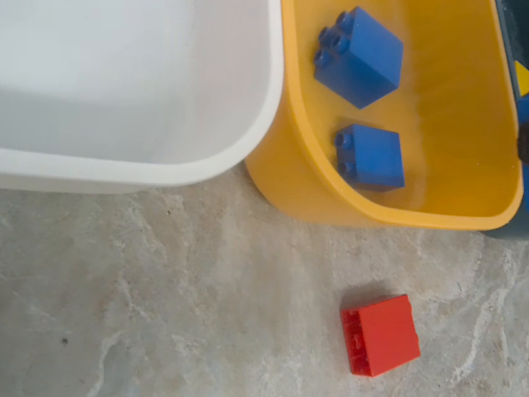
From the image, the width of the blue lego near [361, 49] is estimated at 0.05 meters.
